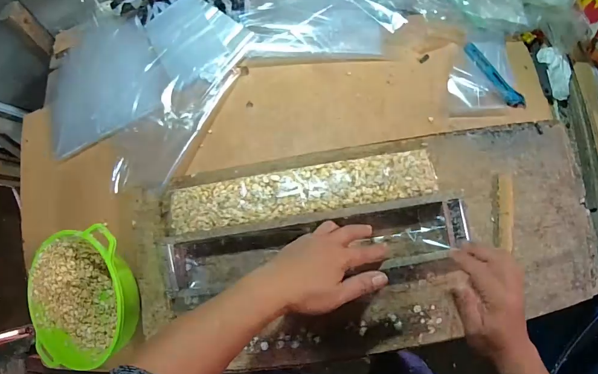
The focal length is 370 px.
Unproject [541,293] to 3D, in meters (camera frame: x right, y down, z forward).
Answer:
(0.365, 0.156, 0.460)

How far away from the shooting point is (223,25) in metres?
0.614

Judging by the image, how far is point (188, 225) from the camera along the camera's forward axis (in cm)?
50.3

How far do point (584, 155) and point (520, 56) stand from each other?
216mm

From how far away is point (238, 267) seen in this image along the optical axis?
53.3 centimetres

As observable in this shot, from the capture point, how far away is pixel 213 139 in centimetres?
58.5

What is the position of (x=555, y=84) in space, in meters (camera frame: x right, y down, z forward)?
(0.472, -0.202, 0.555)

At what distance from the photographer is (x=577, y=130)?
545mm

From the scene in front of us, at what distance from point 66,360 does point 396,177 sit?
0.568 metres

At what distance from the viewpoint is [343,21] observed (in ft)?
1.920

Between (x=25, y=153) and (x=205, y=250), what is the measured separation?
0.466 metres

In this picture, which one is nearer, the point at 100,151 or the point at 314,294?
the point at 314,294

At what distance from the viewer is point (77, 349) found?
47.1 cm

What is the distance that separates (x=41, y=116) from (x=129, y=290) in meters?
0.443

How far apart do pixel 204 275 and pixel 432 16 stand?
57.1cm

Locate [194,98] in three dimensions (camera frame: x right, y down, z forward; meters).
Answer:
(-0.174, -0.149, 0.591)

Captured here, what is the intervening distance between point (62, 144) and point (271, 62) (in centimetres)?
42.0

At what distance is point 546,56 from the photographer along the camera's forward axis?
0.551m

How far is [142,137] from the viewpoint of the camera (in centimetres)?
59.3
